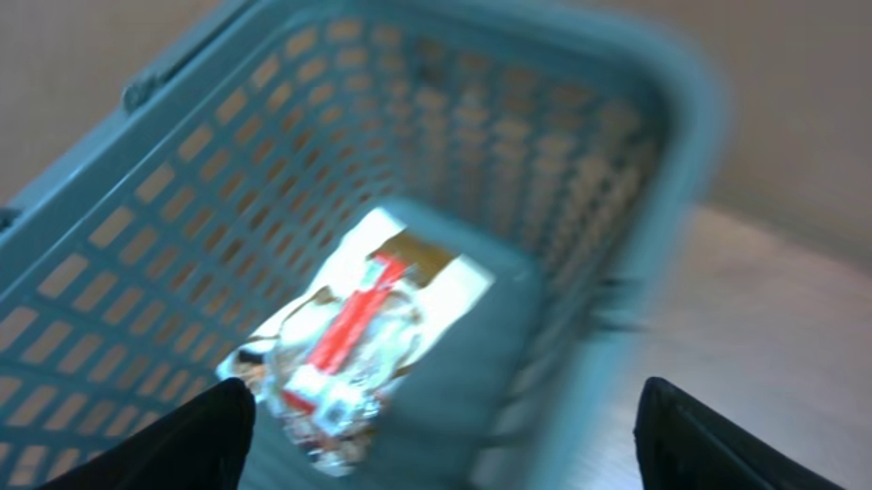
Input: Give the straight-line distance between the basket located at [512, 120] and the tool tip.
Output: 26.0 centimetres
